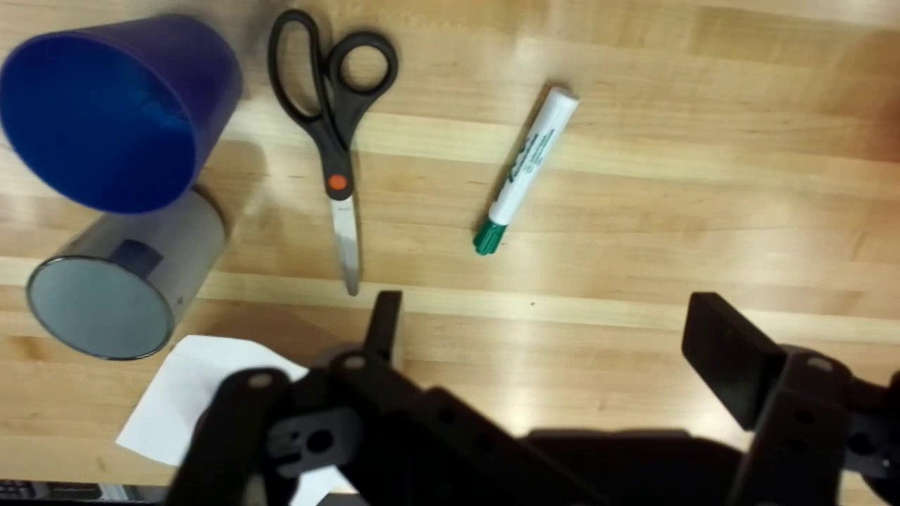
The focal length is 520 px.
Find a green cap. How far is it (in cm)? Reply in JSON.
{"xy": [489, 238], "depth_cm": 35.1}
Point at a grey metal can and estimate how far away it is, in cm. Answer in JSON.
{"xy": [102, 306], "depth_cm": 27.7}
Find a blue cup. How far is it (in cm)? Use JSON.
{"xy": [204, 78], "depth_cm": 25.1}
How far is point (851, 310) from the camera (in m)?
0.415
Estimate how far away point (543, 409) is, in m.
0.479
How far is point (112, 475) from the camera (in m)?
0.527
